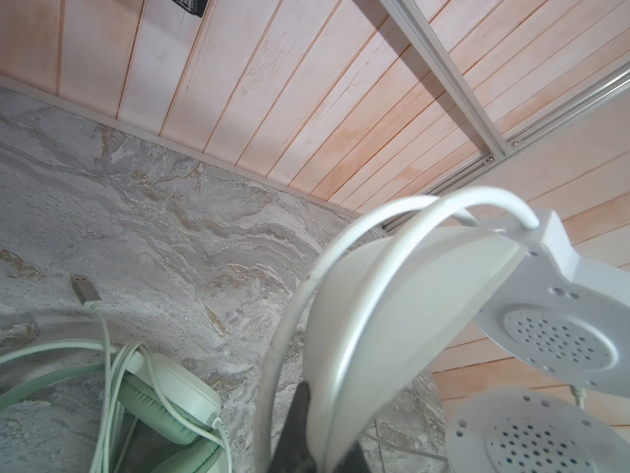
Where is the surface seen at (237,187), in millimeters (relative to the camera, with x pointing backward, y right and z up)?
(-532, -156, 91)

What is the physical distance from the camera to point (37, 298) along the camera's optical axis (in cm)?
28.0

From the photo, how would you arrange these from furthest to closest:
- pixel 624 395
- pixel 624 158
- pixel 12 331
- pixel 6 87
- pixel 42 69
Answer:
1. pixel 624 158
2. pixel 42 69
3. pixel 6 87
4. pixel 12 331
5. pixel 624 395

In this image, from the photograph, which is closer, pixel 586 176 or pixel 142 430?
pixel 142 430

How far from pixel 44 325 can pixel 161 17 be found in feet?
1.231

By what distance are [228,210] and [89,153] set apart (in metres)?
0.206

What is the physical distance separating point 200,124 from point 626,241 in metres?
0.872

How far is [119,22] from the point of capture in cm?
35.4

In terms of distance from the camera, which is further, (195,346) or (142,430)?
(195,346)

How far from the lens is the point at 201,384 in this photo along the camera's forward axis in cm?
26.1

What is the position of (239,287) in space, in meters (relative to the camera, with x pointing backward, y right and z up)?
(-0.439, -0.126, -0.080)

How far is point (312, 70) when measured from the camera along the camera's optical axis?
1.509 ft

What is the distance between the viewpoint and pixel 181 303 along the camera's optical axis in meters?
0.370

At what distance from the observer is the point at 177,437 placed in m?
0.234

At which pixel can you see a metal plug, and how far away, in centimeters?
(83, 289), 30.5 centimeters

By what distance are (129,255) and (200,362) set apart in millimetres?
164

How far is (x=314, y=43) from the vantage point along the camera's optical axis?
426 millimetres

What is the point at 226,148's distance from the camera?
548 millimetres
